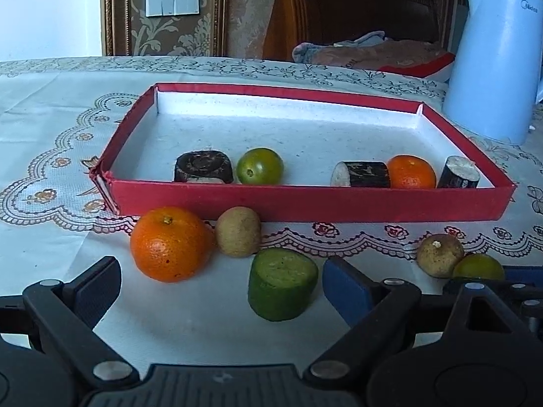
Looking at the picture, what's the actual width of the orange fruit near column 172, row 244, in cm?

Around 4.2 cm across.

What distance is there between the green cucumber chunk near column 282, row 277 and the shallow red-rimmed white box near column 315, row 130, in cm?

Best guess: 24.2 cm.

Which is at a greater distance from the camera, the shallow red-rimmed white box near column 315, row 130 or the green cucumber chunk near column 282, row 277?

Looks like the shallow red-rimmed white box.

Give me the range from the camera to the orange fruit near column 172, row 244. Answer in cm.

The camera is 18.2 cm from the orange fruit near column 172, row 244.

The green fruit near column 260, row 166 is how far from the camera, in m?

It's 0.258 m away.

